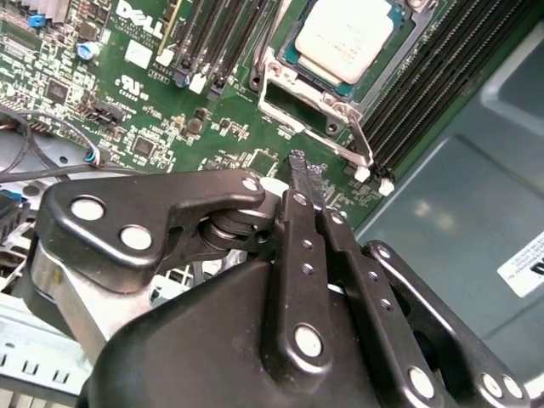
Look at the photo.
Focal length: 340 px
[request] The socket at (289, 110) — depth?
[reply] around 0.211 m
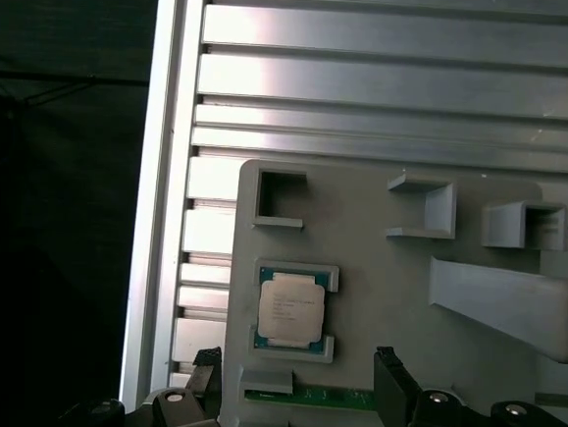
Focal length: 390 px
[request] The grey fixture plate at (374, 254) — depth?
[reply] around 0.279 m
